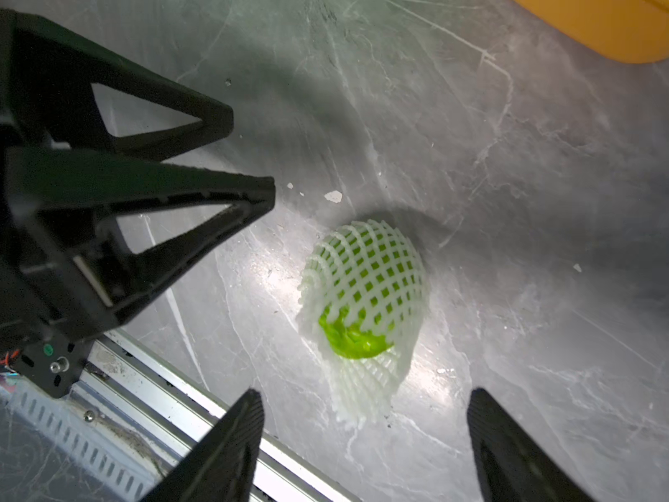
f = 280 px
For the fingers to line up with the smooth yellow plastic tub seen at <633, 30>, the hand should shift 0.142 meters to the right.
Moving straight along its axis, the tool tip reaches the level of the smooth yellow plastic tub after 0.115 meters.
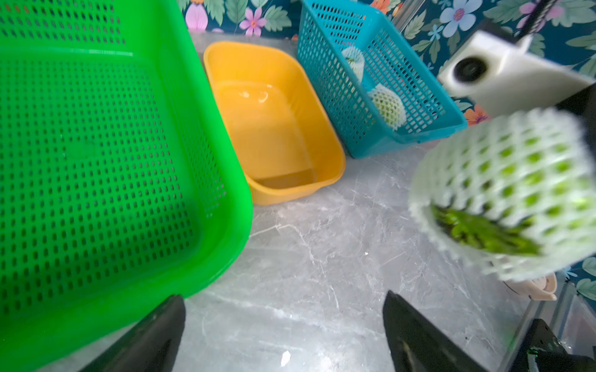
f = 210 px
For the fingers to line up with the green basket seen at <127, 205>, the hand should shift 0.178 meters to the left.
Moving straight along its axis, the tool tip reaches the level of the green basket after 0.135 meters.
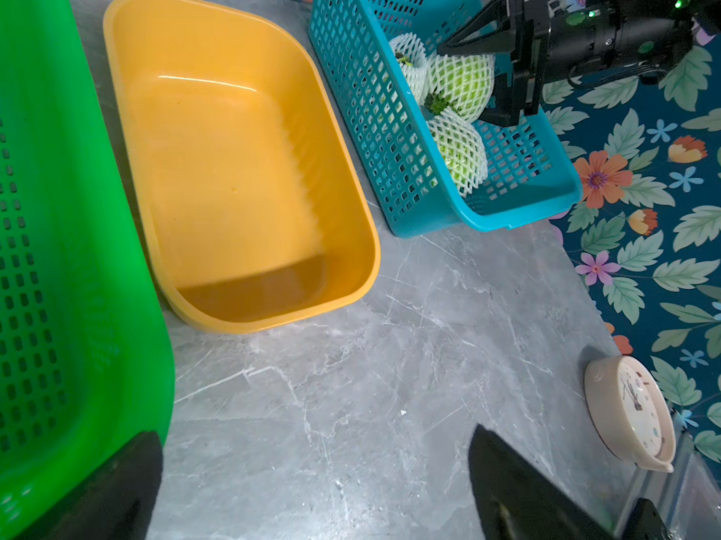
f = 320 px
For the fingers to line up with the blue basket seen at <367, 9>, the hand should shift 0.041 meters to the right.
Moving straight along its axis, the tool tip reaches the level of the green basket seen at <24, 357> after 0.078 meters.
